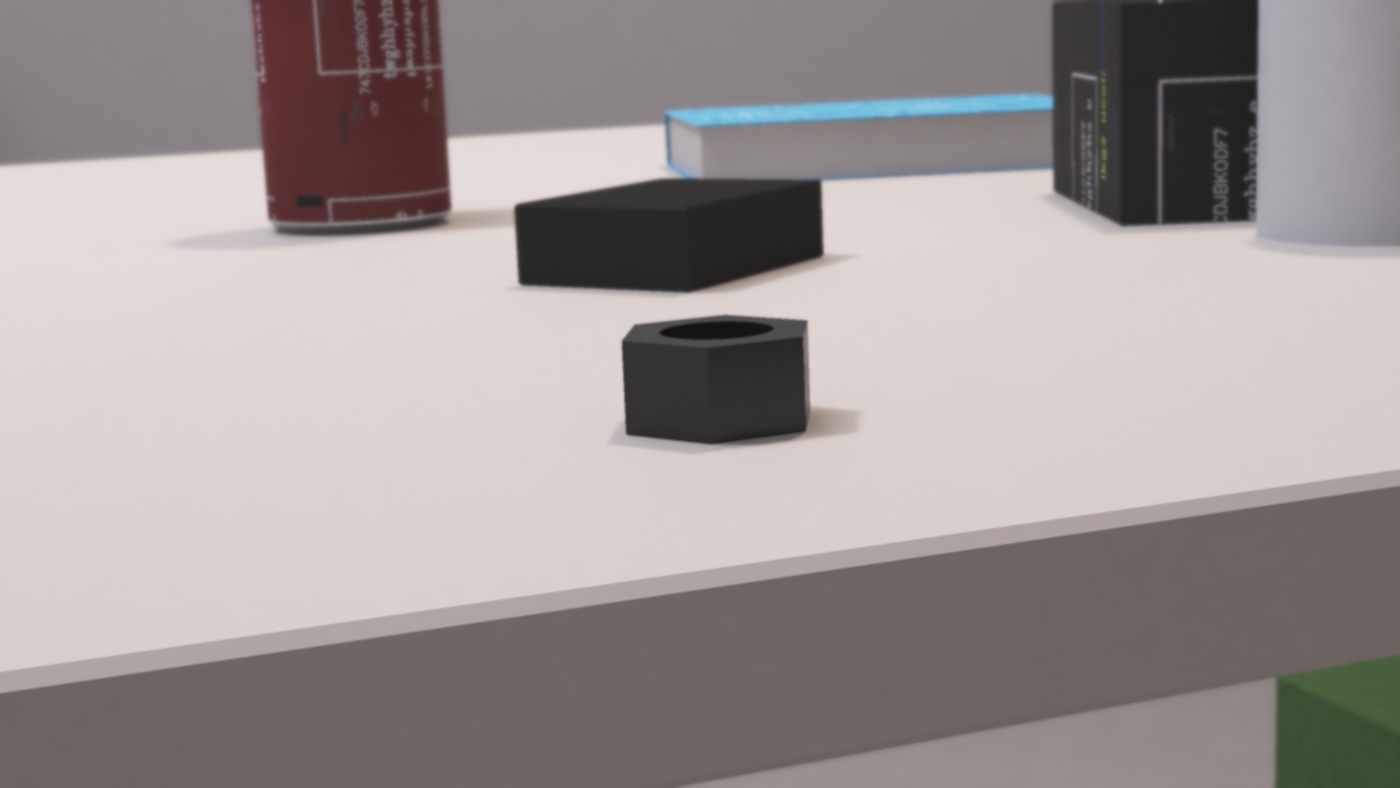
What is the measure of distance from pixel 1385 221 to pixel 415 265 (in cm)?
28.3

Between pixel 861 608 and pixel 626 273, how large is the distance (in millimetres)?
273

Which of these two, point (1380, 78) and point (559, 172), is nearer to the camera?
point (1380, 78)

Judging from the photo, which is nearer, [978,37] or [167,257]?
[167,257]

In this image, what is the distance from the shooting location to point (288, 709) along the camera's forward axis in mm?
254

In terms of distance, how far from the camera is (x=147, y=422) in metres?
0.391

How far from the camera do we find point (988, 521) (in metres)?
0.293

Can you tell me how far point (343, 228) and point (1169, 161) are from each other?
281 mm

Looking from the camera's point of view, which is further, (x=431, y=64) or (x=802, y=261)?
(x=431, y=64)

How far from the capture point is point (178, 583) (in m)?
0.277

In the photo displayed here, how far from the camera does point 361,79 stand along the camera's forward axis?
0.698 m

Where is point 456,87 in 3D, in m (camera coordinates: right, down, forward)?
(-0.441, -0.556, 3.687)

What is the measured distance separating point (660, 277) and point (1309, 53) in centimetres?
19.7

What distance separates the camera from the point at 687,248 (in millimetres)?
532

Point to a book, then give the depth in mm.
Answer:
(863, 139), 849 mm

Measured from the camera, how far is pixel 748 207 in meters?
0.558

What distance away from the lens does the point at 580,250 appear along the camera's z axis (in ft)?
1.804

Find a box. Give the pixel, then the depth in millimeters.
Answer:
(668,233), 534 millimeters

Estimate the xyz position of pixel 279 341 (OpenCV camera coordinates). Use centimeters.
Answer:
(-10.0, -1.2, 48.3)
